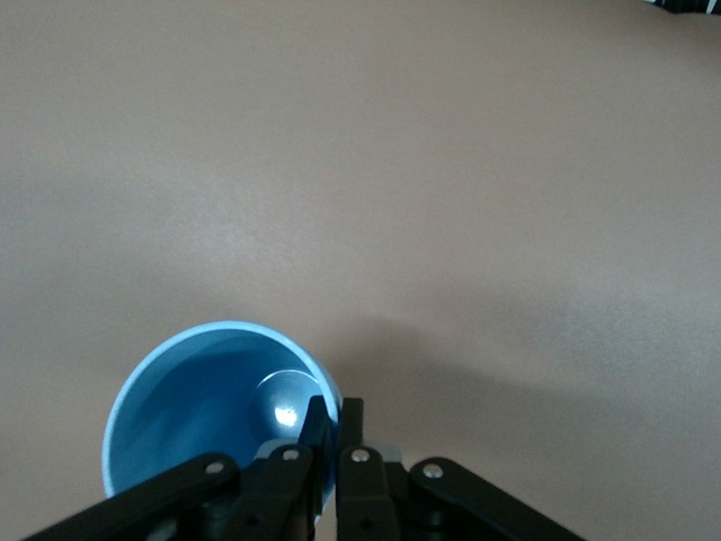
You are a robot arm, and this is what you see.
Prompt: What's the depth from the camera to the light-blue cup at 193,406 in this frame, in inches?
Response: Approximately 7.7in.

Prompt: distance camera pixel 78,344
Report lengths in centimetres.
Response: It's about 31.7cm away.

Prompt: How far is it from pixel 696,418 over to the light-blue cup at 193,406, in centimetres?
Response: Just about 31.7cm.

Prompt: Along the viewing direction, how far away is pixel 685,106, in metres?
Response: Roughly 0.291m from the viewpoint.

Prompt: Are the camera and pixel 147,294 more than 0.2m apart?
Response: yes

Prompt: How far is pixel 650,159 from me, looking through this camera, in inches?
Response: It's about 11.5in away.

